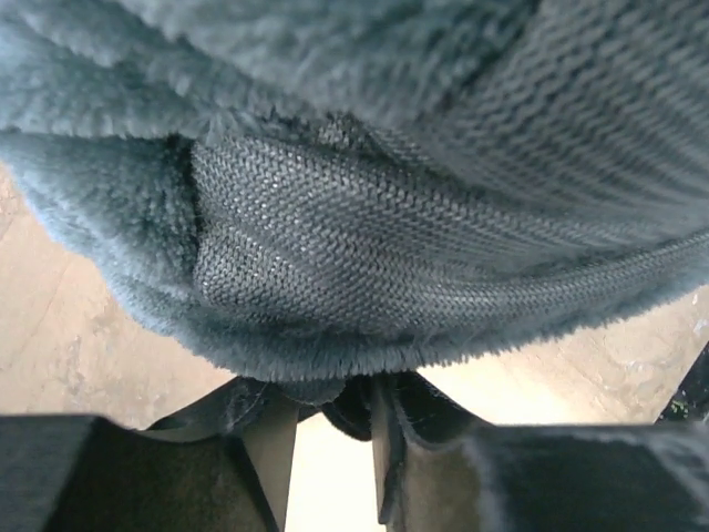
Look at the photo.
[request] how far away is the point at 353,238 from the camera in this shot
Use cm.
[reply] 6.6 cm
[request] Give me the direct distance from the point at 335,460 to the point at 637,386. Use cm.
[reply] 25.5 cm
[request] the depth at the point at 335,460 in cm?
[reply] 37.8 cm
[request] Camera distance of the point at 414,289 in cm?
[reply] 7.2 cm
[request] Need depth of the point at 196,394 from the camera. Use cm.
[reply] 39.7 cm
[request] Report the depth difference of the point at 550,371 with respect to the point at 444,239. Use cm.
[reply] 27.6 cm
